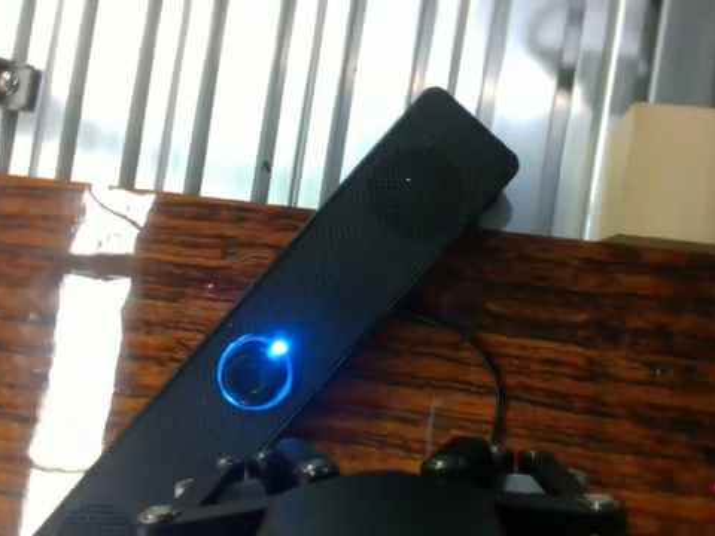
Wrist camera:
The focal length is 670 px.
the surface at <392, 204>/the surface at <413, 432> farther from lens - The surface at <413, 432>
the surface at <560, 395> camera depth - 354 millimetres
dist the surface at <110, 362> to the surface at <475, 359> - 210 millimetres
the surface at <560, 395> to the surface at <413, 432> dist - 82 millimetres
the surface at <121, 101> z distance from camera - 404 millimetres
